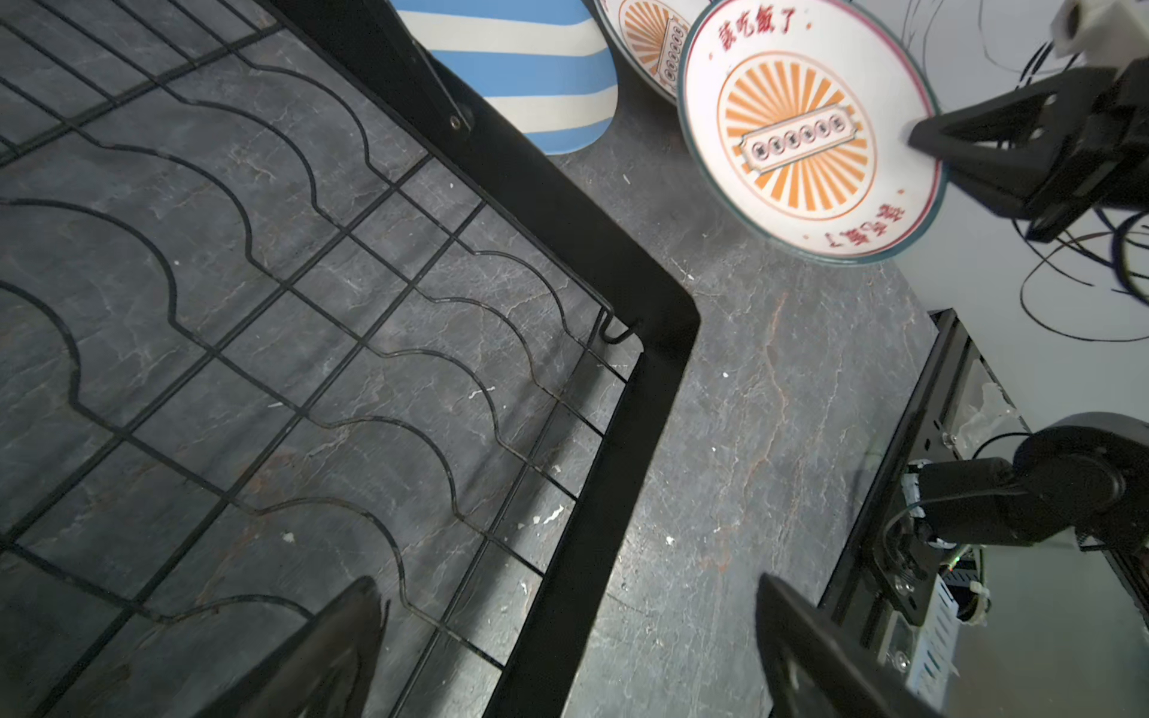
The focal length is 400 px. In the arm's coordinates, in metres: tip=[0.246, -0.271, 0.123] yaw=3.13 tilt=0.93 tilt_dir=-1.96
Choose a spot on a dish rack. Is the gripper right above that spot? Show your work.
Dish rack: pixel (344, 350)
Going straight down, the gripper lands at: (465, 558)
Error right in the picture ≈ -0.065 m
Error up in the picture ≈ 0.085 m
Picture right, in the arm's axes = (cos(yaw), sin(yaw)) = (cos(3.13), sin(3.13)) = (-1.000, 0.012)
Picture up, in the arm's axes = (-sin(yaw), cos(yaw)) = (-0.012, -1.000)
Move = error right · picture right + error up · picture up = -0.065 · (-1.000, 0.012) + 0.085 · (-0.012, -1.000) = (0.064, -0.086) m
New position = tip + move = (0.246, -0.271) + (0.064, -0.086) = (0.310, -0.357) m
Length of the move = √(0.064² + (-0.086)²) = 0.107 m
Lined up (within 0.02 m)? 0.107 ≥ 0.02, so no
